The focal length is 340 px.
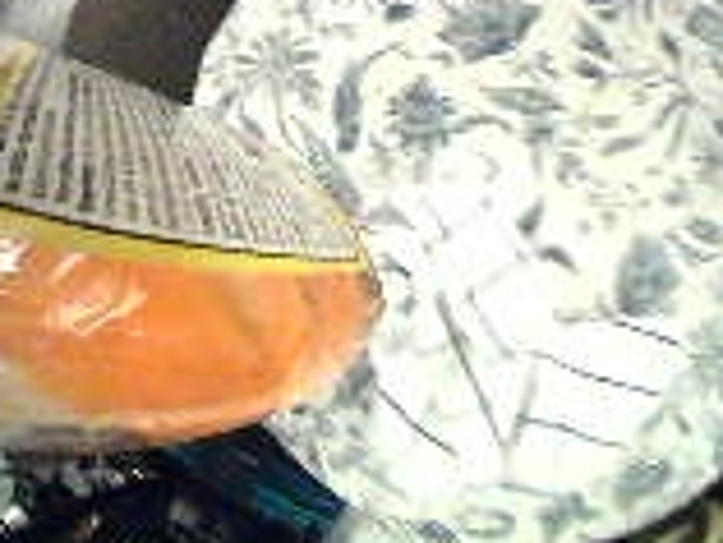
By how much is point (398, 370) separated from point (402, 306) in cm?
4.8

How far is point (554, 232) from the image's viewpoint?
0.303m

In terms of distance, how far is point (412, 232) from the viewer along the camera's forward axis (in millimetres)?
253

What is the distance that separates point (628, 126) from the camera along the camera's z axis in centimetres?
28.4

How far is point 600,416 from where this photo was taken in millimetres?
278

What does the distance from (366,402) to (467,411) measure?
0.113 meters

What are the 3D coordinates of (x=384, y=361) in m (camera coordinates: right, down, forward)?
(0.017, 0.067, 0.259)

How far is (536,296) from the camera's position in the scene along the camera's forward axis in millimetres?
270

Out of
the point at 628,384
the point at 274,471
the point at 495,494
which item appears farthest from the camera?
the point at 274,471

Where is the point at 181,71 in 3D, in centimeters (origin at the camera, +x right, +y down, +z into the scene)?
(-92.2, -99.5, 143.5)

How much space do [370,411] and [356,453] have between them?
0.160ft

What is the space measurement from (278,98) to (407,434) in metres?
0.339

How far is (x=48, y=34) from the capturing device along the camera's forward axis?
134.2 cm

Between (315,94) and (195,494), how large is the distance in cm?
57.1

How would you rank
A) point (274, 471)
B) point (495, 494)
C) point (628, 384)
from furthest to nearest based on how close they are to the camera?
1. point (274, 471)
2. point (628, 384)
3. point (495, 494)

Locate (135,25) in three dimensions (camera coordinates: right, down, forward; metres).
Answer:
(-1.366, -1.426, 1.478)

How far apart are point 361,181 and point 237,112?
0.164 metres

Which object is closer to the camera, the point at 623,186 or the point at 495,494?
the point at 495,494

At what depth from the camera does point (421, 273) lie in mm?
254

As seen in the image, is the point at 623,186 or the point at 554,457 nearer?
the point at 554,457

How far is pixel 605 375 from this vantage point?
28.3cm

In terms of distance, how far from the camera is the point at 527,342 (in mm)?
258
